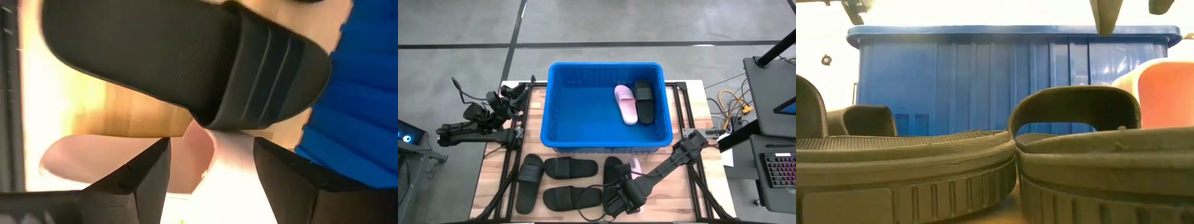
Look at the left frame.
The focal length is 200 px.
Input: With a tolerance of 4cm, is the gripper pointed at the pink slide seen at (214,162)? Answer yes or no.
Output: Yes
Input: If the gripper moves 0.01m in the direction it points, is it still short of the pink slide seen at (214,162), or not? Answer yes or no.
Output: Yes
